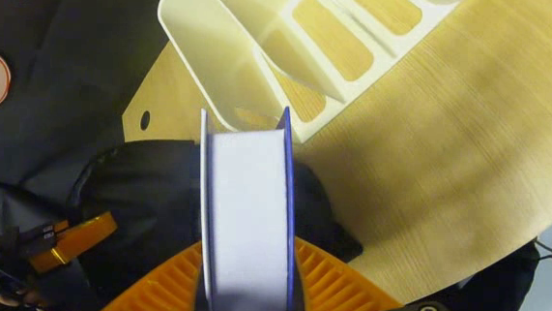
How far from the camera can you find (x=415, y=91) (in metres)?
0.285

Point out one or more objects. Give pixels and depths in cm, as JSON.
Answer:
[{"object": "bookshelf", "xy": [313, 2], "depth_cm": 39.4}]

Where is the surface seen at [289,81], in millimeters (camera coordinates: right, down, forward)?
(20, -116, 420)

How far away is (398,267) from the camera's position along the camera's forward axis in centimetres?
27.2

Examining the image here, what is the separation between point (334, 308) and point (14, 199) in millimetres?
1153

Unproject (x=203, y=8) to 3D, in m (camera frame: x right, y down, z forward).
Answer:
(-0.098, -0.232, 0.378)

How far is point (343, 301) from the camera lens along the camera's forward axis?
0.307ft

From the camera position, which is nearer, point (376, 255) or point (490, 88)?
point (490, 88)

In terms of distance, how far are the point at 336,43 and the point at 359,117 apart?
0.119 metres

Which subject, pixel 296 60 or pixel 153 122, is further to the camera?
pixel 153 122

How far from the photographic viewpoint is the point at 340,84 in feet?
1.160

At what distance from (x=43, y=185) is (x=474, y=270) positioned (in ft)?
4.317

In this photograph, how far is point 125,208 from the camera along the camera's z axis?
32.5 centimetres

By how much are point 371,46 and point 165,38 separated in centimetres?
58.2

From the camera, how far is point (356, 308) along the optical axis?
0.089 metres

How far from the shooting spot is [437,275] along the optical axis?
24.3cm

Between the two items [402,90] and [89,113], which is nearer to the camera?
[402,90]

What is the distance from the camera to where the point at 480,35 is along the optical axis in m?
0.233
